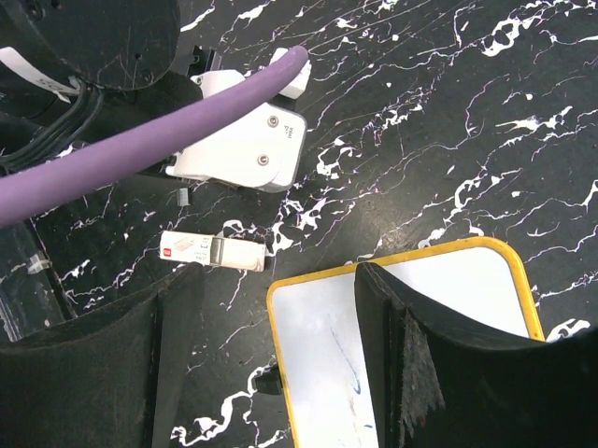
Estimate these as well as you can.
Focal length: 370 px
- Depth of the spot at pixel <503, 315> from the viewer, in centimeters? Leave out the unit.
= 19.8
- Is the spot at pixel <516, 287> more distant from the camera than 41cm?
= No.
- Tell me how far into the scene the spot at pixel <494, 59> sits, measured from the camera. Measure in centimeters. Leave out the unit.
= 34.0
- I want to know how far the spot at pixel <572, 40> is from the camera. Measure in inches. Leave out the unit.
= 12.9
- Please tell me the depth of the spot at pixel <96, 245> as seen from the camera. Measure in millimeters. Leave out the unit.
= 405
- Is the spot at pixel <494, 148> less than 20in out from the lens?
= Yes.
